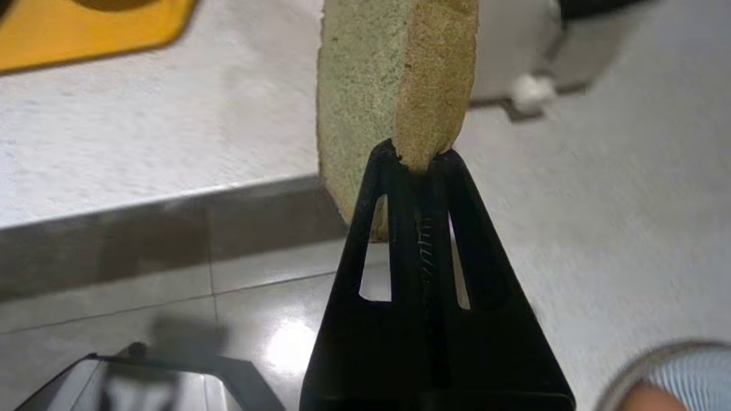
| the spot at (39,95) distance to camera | 37.1 cm. |
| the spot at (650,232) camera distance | 36.1 cm. |
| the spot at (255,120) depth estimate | 37.4 cm. |
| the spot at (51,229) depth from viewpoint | 35.6 cm. |
